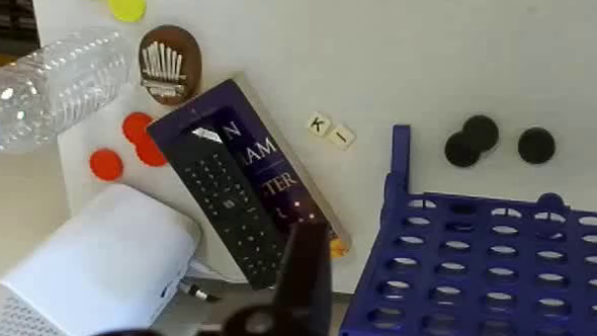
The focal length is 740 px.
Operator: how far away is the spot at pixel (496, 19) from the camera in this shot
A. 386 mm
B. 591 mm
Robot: B
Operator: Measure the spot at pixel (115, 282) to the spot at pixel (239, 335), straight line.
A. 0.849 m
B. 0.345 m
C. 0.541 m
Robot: C
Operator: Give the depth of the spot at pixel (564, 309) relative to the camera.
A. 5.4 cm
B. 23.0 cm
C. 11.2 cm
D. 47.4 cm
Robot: D
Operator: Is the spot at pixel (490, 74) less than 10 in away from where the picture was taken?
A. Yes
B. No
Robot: B
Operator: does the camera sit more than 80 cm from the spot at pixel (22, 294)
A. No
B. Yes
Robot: A
